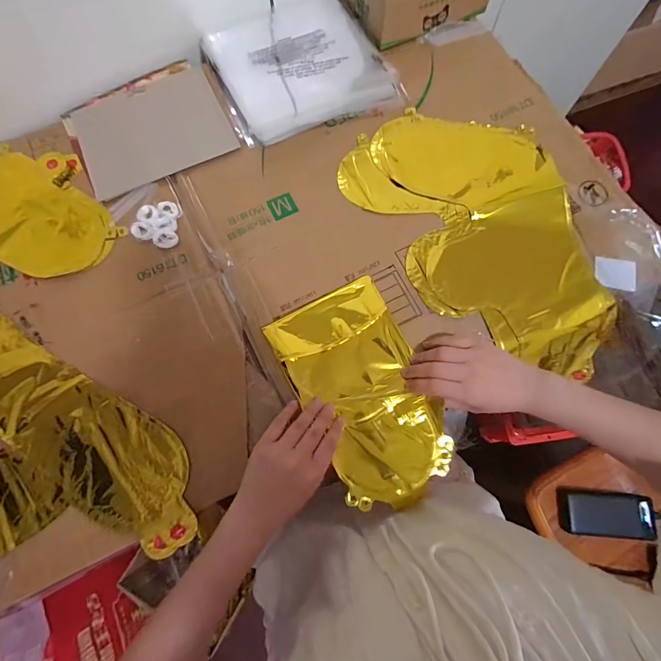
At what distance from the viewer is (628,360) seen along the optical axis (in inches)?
18.30

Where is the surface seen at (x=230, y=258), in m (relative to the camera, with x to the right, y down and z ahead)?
(-0.126, -0.090, 0.462)

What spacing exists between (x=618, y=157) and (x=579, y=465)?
0.66 metres

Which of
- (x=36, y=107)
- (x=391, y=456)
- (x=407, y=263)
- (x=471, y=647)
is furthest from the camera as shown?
(x=36, y=107)

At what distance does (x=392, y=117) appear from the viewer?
1.713 ft

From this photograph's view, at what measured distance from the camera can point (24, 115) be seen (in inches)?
20.72

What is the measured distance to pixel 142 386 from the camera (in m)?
0.42

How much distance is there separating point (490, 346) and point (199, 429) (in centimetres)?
33.4

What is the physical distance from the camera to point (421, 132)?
0.51m

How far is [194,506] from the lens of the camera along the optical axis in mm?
395

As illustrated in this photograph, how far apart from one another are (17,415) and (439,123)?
0.64m

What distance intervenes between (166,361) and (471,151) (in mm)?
470

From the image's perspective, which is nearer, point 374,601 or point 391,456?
point 374,601

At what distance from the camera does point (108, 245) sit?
1.550ft

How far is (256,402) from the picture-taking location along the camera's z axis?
0.42 metres

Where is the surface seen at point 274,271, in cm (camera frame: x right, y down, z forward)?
(-7.0, -7.3, 45.9)

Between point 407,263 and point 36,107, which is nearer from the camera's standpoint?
point 407,263

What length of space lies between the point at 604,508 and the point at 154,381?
2.542 ft

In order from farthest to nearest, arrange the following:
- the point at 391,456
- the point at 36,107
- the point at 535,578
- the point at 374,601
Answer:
the point at 36,107
the point at 391,456
the point at 374,601
the point at 535,578

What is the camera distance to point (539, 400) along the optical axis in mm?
385

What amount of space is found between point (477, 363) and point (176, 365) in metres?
0.34

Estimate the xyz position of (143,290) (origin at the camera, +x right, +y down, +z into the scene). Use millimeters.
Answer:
(-230, -49, 452)

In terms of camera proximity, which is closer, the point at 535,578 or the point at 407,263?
the point at 535,578
